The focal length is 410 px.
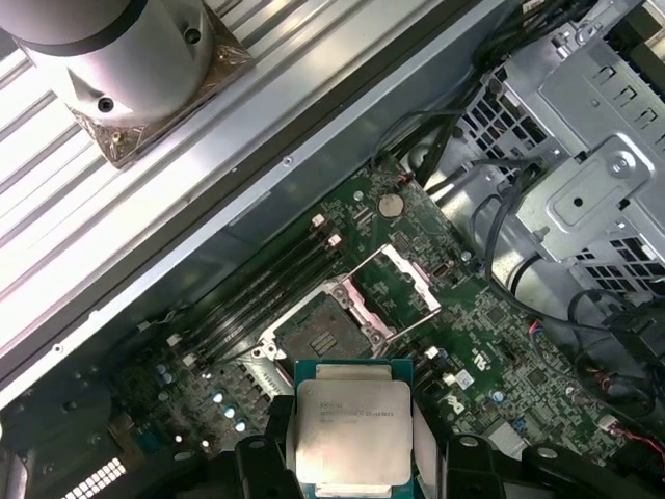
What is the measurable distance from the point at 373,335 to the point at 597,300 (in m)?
0.196

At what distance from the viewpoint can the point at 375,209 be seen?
341mm

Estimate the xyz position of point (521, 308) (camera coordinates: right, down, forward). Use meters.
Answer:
(0.151, 0.043, 0.324)

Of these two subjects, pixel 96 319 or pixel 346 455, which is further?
pixel 96 319

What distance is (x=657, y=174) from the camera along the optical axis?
10.10 inches

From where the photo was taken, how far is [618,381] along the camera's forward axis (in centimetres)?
31.4

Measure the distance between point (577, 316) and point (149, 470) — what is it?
1.154 feet

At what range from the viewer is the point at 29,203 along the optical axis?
373 millimetres

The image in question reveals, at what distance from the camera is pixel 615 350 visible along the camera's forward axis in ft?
1.082

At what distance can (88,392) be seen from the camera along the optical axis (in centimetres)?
27.3

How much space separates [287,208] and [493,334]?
0.632 feet

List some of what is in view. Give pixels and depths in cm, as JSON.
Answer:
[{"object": "cpu cover", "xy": [419, 284], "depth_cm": 28.9}]

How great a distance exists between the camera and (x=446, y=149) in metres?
0.362

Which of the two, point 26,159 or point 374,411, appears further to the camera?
point 26,159

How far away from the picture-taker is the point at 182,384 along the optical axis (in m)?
0.333

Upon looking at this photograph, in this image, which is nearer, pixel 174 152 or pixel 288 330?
pixel 288 330

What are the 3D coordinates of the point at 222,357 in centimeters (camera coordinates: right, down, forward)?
(-8.7, 8.3, 33.4)

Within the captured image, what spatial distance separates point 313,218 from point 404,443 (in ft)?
0.664
